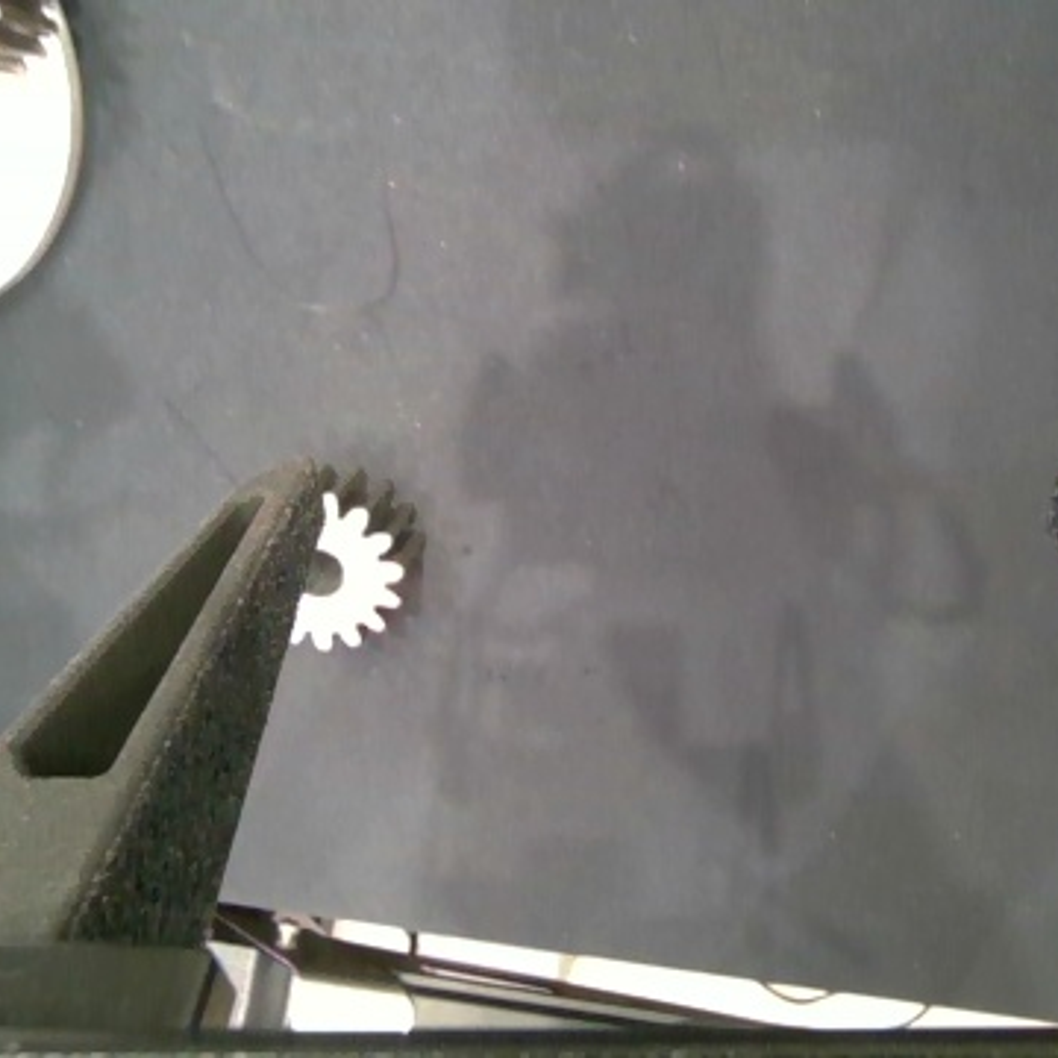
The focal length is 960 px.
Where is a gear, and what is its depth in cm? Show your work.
Location: (365, 542)
Opposite edges: (344, 641), (379, 489)
Size in the image = √((379 - 344)² + (641 - 489)²) = 156 px
Actual size ≈ 4.7 cm
Depth = focal length × actual size / size in the image = 960 × 4.7 / 156 = 28.9 cm
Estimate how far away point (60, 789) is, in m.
0.075
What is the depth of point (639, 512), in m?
0.302
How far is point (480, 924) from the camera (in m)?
0.358
